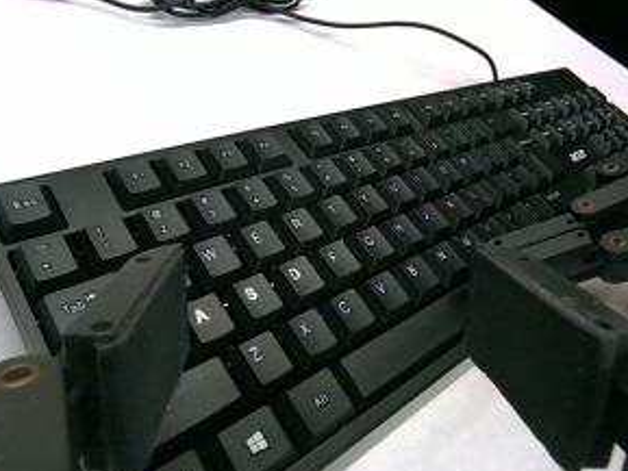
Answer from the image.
How much distance separates the camera from point (x=122, y=135)? In cm, please. Digits only. -> 20.7
distance from camera to point (x=96, y=261)? In cm, please. Digits only. -> 14.3
Is point (x=179, y=463) less than 30 cm away from where the picture was taken? -> yes
